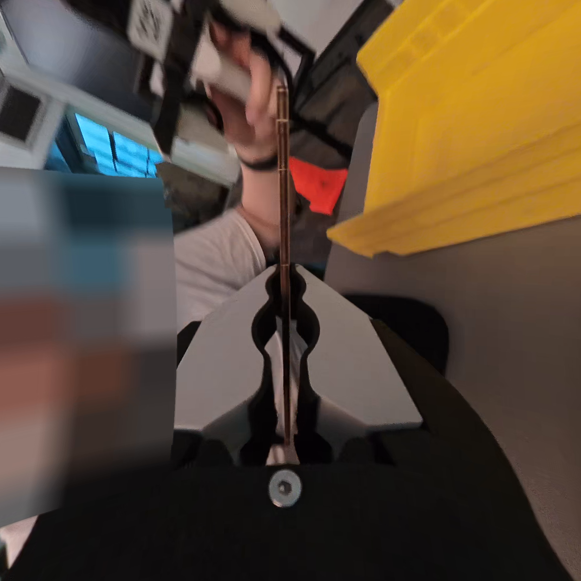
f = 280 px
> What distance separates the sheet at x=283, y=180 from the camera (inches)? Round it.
4 inches
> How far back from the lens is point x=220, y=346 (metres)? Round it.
0.09 metres
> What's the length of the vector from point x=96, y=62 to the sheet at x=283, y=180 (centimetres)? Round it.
215 centimetres
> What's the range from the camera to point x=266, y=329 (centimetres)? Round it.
10 centimetres
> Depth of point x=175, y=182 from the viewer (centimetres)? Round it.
355 centimetres
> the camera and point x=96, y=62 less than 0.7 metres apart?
no
